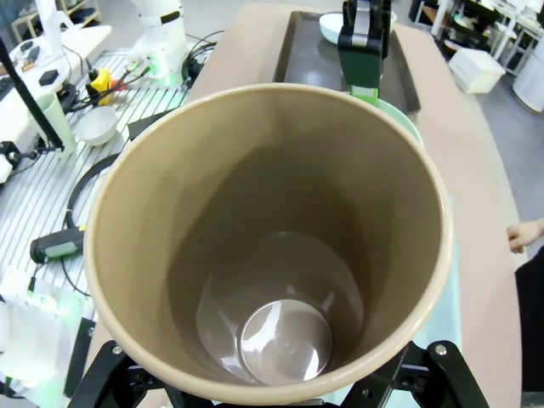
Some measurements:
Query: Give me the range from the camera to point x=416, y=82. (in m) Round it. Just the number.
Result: 0.60
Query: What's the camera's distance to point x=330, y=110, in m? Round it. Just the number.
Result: 0.11
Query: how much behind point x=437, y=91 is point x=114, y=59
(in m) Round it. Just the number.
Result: 0.26
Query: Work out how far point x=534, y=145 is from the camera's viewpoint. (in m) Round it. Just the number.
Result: 1.81
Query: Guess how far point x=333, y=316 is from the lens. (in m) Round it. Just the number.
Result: 0.15
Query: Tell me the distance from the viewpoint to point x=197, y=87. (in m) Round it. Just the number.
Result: 0.56
